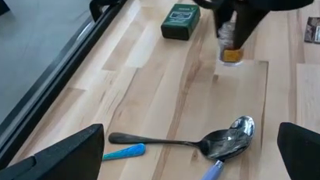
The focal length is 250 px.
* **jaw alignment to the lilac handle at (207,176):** 3.7 cm to the right / 15.3 cm down
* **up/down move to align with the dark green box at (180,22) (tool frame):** 0.9 cm up
